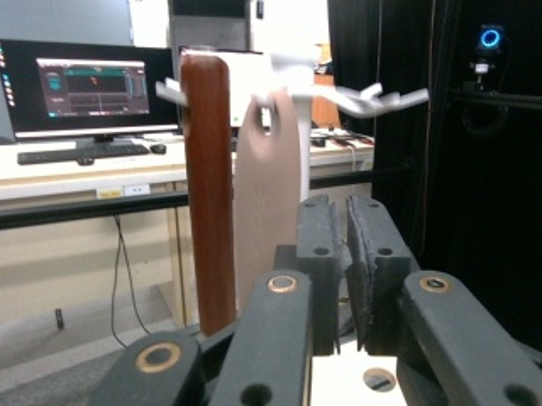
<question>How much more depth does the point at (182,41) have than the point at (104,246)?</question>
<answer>2.48 m</answer>
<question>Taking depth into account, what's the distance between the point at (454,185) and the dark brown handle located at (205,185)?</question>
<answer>1.48 m</answer>
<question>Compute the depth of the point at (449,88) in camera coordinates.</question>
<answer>1.27 m</answer>
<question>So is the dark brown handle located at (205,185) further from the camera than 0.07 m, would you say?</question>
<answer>yep</answer>
